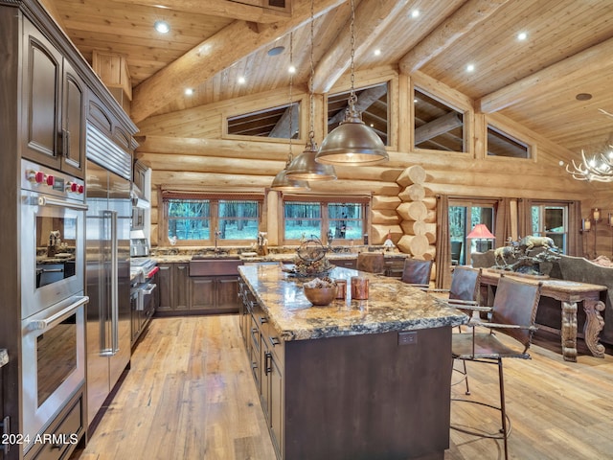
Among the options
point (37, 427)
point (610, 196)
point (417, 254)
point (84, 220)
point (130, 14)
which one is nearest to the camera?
point (37, 427)

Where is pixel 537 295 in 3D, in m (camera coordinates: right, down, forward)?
(1.49, 0.42, 2.24)

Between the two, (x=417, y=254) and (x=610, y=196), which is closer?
(x=417, y=254)

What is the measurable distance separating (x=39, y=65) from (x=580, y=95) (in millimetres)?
8671

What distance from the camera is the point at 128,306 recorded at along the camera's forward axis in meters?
3.20

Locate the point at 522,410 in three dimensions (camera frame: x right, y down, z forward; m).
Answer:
(1.61, 1.34, 2.58)

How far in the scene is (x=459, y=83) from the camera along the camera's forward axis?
750 cm

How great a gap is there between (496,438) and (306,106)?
5.92 metres

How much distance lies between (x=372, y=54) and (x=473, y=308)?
5333 millimetres

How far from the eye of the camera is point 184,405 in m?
2.70

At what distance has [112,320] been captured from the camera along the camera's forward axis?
257 cm

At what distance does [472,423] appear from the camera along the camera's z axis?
2.44m

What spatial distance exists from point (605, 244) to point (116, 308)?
1022 cm

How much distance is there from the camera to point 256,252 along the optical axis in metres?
6.06

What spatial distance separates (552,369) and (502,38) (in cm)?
540

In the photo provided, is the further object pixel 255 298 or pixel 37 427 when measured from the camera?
pixel 255 298

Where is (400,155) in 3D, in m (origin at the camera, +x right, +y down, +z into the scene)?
(1.92, -1.51, 7.07)

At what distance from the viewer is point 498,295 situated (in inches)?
102

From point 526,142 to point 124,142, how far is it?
8.57 metres

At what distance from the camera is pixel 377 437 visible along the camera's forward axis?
5.92 ft

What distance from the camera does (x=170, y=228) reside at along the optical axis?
5.95 metres

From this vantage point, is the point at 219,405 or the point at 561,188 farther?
the point at 561,188

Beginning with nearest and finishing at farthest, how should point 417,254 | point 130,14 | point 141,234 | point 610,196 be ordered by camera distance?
point 130,14, point 141,234, point 417,254, point 610,196
